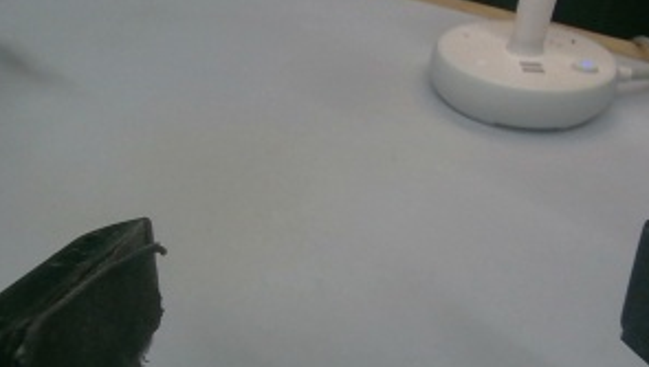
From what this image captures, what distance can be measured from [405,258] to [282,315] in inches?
2.35

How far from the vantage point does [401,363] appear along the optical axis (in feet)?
0.54

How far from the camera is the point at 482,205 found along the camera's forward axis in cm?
23.5

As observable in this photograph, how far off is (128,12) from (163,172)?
27.5 centimetres

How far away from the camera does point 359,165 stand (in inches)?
10.36

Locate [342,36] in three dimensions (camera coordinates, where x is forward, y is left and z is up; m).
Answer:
(0.417, -0.015, 0.126)

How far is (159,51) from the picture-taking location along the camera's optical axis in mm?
390

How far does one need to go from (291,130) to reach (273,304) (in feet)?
0.43

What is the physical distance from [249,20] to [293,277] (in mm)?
315

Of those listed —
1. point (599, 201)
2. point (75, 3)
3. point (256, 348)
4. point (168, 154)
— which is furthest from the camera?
point (75, 3)

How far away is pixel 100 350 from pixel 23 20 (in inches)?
18.61

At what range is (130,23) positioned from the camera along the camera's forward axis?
439 millimetres

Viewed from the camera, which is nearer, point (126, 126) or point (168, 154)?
point (168, 154)

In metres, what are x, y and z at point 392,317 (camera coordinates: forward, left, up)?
(0.181, -0.026, -0.052)

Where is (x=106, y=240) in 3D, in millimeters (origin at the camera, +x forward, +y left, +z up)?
(80, 36, -10)

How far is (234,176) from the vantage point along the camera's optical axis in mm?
256

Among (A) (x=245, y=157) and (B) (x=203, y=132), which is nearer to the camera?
(A) (x=245, y=157)

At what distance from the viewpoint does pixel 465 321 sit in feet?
0.59

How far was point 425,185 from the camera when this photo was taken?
24.8cm

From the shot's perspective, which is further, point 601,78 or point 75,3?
point 75,3

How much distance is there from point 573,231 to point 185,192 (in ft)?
0.62

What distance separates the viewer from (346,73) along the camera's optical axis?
357 millimetres

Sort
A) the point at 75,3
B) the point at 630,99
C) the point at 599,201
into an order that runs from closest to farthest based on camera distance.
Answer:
the point at 599,201, the point at 630,99, the point at 75,3
